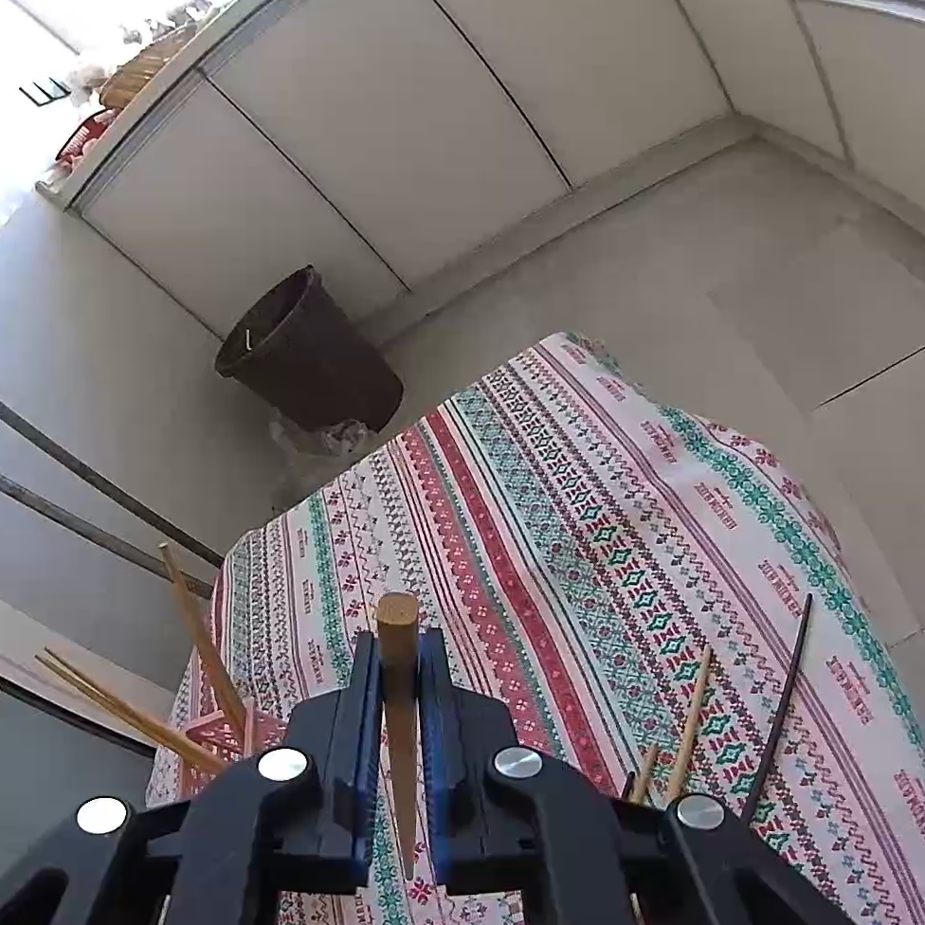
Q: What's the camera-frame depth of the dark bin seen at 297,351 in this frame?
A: Roughly 0.96 metres
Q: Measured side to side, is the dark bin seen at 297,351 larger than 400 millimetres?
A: No
